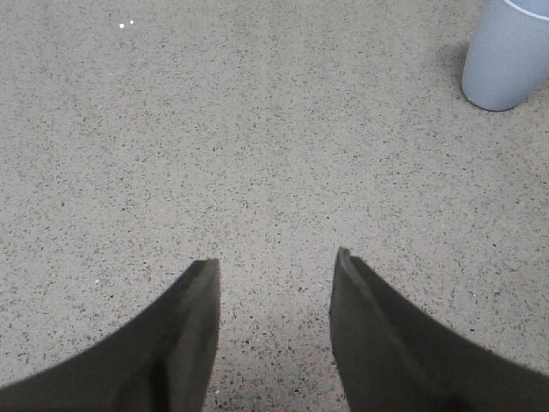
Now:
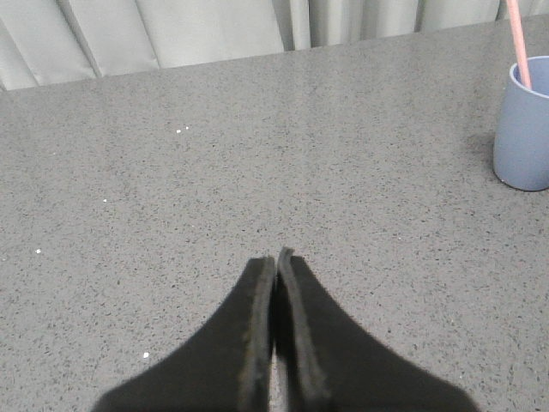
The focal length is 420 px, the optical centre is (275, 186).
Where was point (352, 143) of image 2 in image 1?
[318, 50]
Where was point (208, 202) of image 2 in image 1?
[159, 114]
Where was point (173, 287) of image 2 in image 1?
[123, 210]
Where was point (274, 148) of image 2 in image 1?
[232, 53]
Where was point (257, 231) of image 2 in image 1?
[213, 150]
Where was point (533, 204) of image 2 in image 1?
[496, 126]
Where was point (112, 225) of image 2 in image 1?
[51, 138]
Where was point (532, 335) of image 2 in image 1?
[476, 260]
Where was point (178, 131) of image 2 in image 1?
[122, 26]
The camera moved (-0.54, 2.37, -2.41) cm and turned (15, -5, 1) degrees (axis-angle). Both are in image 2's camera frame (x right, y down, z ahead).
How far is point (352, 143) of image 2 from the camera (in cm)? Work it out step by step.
Match in image 1: (318, 50)
Lens distortion: small
Corrected for the turn = (318, 50) rotated by (-15, 5, -1) degrees = (351, 163)
Parallax in y = 163 - 143 = 20 px
Pixels from centre = 163 - 186 = -23 px
Depth = (focal length × move down - pixels from centre × move ahead) / parallax = (420 × 2.37 - (-23) × (-2.41)) / 20 = (995.4 - 55.43) / 20 = 939.97 / 20 = 47.0 cm
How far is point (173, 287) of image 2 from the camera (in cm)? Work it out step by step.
Match in image 1: (123, 210)
Lens distortion: small
Corrected for the turn = (123, 210) rotated by (-15, 5, -1) degrees = (158, 325)
Parallax in y = 325 - 287 = 38 px
Pixels from centre = 325 - 186 = 139 px
Depth = (focal length × move down - pixels from centre × move ahead) / parallax = (420 × 2.37 - 139 × (-2.41)) / 38 = (995.4 - (-334.99)) / 38 = 1330.39 / 38 = 35.0 cm
